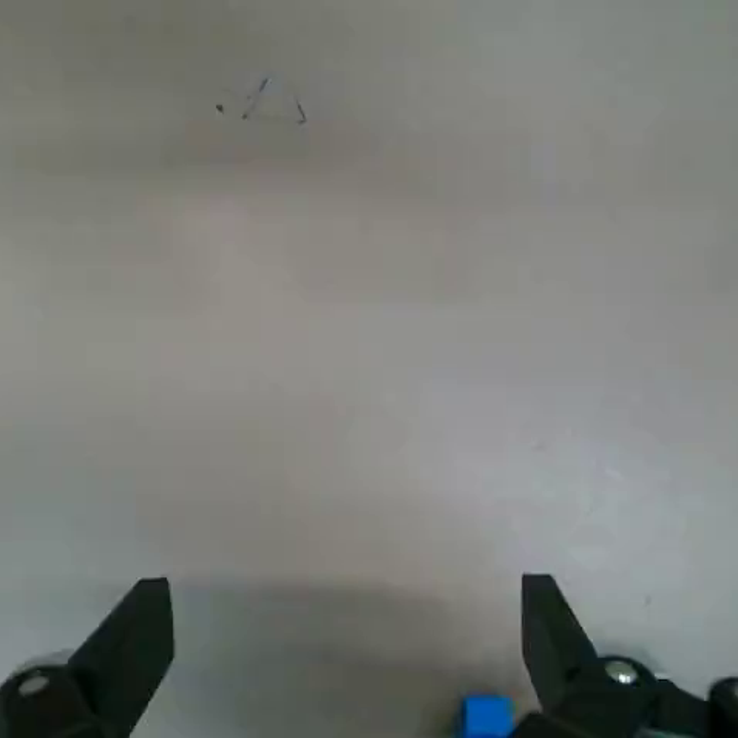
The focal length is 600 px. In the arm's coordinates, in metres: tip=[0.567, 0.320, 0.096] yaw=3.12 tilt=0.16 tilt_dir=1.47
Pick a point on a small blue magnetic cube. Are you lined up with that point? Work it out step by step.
Small blue magnetic cube: at (487, 714)
Where the gripper would land: (366, 446)
Offset right in the picture ≈ 0.053 m
Offset up in the picture ≈ -0.128 m
Picture right, in the arm's axes = (cos(yaw), sin(yaw)) = (cos(3.12), sin(3.12)) = (-1.000, 0.022)
Picture up, in the arm's axes = (-sin(yaw), cos(yaw)) = (-0.022, -1.000)
Move = offset right · picture right + offset up · picture up = 0.053 · (-1.000, 0.022) + (-0.128) · (-0.022, -1.000) = (-0.050, 0.129) m
Goal = tip + move = (0.567, 0.320) + (-0.050, 0.129) = (0.517, 0.449) m
Length of the move = √((-0.050)² + 0.129²) = 0.138 m
Lined up (within 0.02 m)? 0.138 ≥ 0.02, so no
